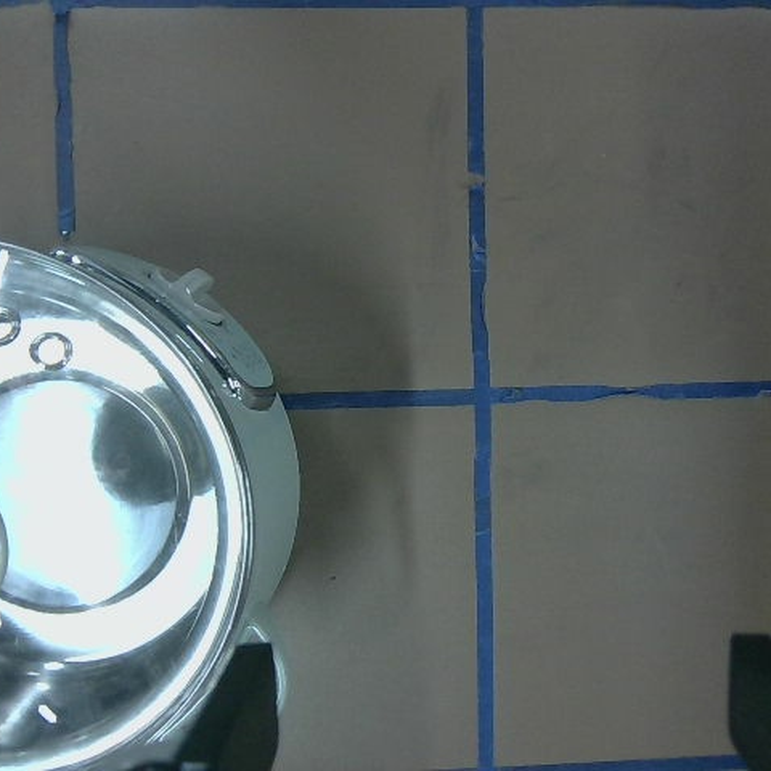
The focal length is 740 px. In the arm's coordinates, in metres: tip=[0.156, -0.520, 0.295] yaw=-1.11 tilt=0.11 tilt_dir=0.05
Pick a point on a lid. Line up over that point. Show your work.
Lid: pixel (69, 400)
Going straight down, the gripper lands at: (442, 487)
Gap right in the picture ≈ -0.201 m
Gap up in the picture ≈ 0.058 m
Picture right, in the arm's axes = (cos(yaw), sin(yaw)) = (cos(-1.11), sin(-1.11)) = (0.445, -0.896)
Picture up, in the arm's axes = (-sin(yaw), cos(yaw)) = (0.896, 0.445)
Move = gap right × picture right + gap up × picture up = -0.201 × (0.445, -0.896) + 0.058 × (0.896, 0.445) = (-0.037, 0.206) m
New position = tip + move = (0.156, -0.520) + (-0.037, 0.206) = (0.119, -0.314) m
Distance to move = √((-0.037)² + 0.206²) = 0.209 m
Lined up before moving (within 0.02 m)? 0.209 ≥ 0.02, so no
